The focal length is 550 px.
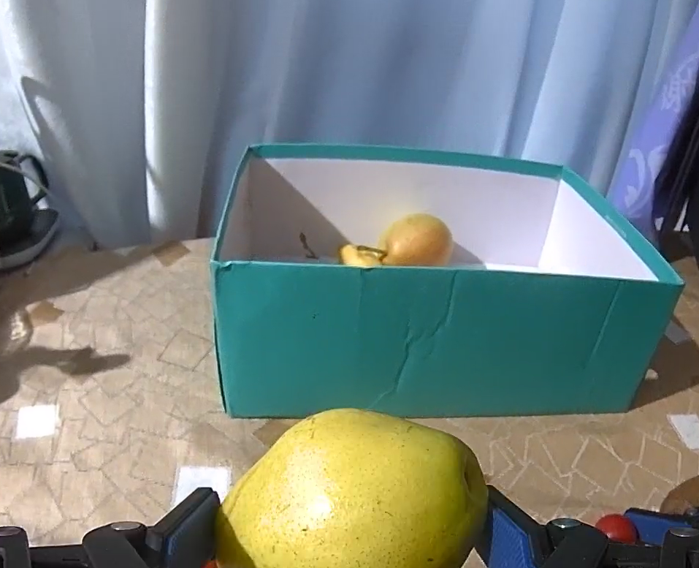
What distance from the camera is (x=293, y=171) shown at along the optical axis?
18.14 inches

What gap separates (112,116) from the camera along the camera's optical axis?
491mm

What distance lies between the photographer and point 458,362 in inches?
12.40

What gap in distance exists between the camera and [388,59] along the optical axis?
1.906 feet

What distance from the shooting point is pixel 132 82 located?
1.594ft

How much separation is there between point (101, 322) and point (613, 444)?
1.294ft

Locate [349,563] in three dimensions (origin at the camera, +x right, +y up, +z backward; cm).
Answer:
(0.0, -5.7, -10.1)

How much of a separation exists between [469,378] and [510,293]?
0.063 m

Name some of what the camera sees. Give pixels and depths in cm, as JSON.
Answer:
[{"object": "yellow-orange fruit", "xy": [418, 240], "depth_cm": 44.4}, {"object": "teal box", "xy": [437, 350], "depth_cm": 30.9}, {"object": "large yellow-green pear", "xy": [353, 525], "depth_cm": 10.4}]

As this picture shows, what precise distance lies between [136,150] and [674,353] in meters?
0.550

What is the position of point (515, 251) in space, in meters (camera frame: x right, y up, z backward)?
(0.160, 0.034, -0.514)

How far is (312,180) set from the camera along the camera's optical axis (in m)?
0.467

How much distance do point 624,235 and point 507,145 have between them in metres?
0.346

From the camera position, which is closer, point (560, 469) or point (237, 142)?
point (560, 469)

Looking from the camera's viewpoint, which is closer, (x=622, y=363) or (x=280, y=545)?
(x=280, y=545)

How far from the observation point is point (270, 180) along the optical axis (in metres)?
0.462

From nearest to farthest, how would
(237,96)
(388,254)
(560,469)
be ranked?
(560,469), (388,254), (237,96)

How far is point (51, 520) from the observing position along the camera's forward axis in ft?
0.817
